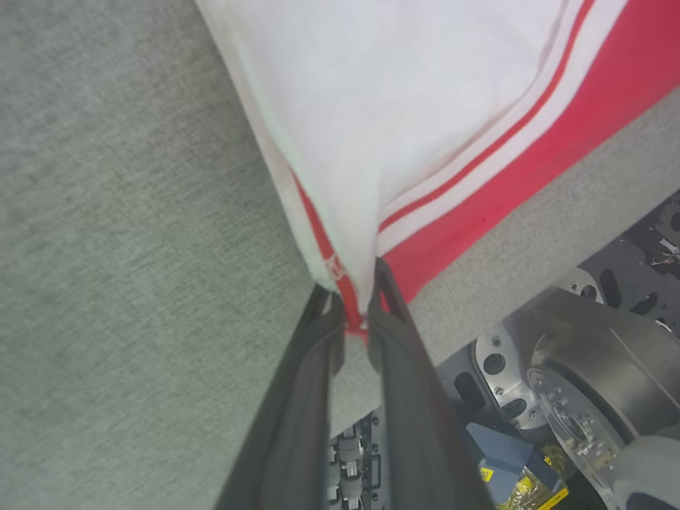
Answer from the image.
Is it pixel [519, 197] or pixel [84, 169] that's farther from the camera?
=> I'd go with pixel [519, 197].
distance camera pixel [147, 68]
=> About 9.4 centimeters.
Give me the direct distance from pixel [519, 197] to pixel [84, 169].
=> Around 13.6 centimeters, point to point.
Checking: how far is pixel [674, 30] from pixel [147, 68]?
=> It comes to 18.1 centimeters.
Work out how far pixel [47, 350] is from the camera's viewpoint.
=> Somewhere near 11.0 centimeters.
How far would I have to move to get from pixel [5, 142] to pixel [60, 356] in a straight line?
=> Close to 6.3 centimeters.
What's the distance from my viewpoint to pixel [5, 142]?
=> It's 9.3 centimeters away.
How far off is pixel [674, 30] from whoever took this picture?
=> Estimated at 11.1 centimeters.
